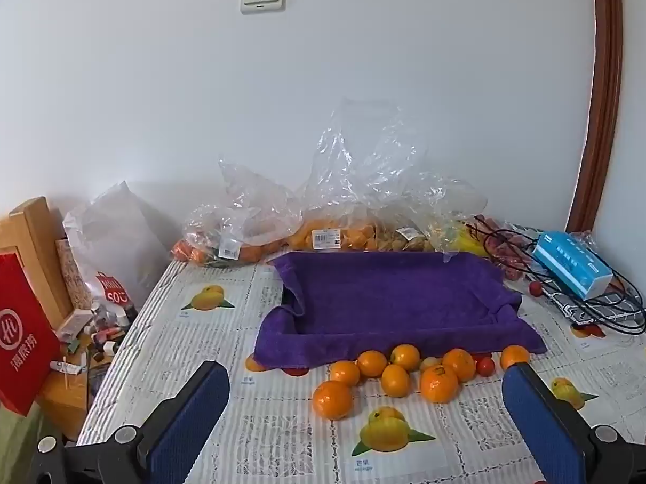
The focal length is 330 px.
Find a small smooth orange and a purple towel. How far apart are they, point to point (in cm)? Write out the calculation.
Small smooth orange: at (332, 397), depth ≈ 31.2 cm
Purple towel: at (347, 303), depth ≈ 49.2 cm
Gap in the image plane ≈ 7.8 cm
Depth gap = 49.2 - 31.2 = 18.0 cm
Total distance = √(gap in the image plane² + depth gap²) = √(7.8² + 18.0²) = 19.6 cm
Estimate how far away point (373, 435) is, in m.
0.307
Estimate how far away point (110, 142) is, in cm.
53.8
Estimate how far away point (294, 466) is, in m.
0.268
